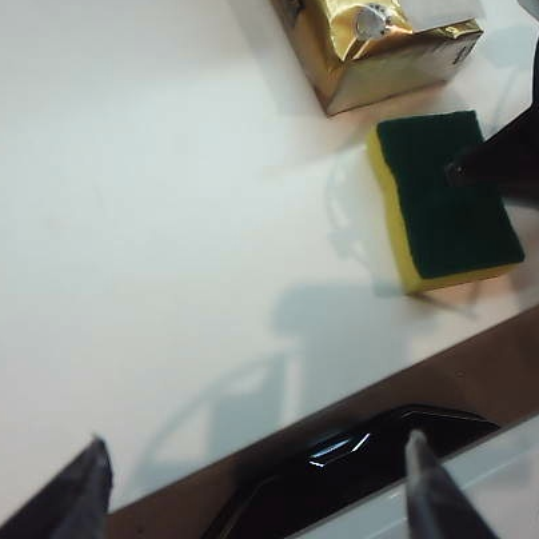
<question>Along the gripper's pointing direction, would the tissue pack lie beyond a 50 centimetres advance?
[A] Yes [B] No</question>
<answer>[B]</answer>
<question>Tell me the gap between the fingertips and the sponge.
[A] 41.9 centimetres [B] 18.2 centimetres [C] 27.6 centimetres</question>
<answer>[C]</answer>
<question>Am I to the right of the tissue pack, meaning I should slide left?
[A] Yes [B] No</question>
<answer>[B]</answer>
